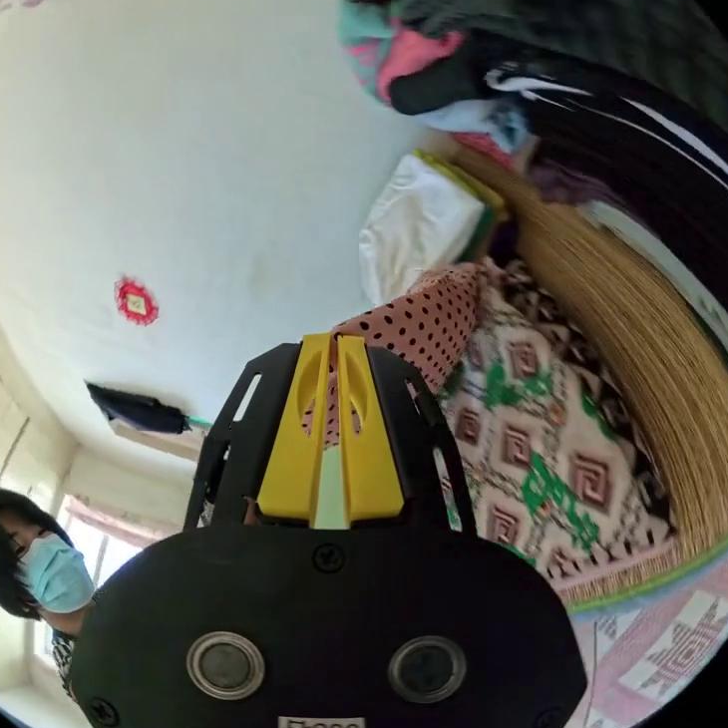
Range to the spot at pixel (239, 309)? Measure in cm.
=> 113.6 cm
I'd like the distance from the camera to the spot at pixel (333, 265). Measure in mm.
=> 1010 mm
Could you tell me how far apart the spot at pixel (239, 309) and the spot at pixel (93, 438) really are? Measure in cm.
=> 311.9 cm
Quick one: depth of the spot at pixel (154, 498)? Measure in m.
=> 2.692 m
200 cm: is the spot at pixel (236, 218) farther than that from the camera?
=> no
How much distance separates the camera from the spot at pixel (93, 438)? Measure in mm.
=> 2272 mm
